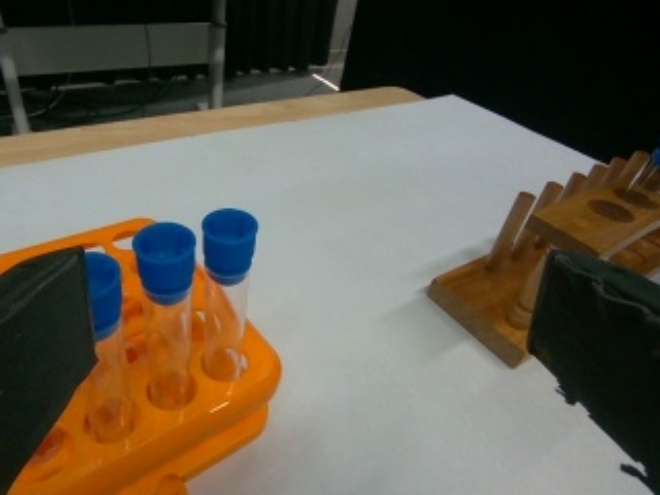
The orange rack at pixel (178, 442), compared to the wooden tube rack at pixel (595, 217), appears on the left side in the image.
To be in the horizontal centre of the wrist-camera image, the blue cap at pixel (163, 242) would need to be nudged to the right.
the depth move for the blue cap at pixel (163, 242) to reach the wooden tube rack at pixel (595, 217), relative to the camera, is farther
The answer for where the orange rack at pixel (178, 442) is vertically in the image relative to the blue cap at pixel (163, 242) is down.
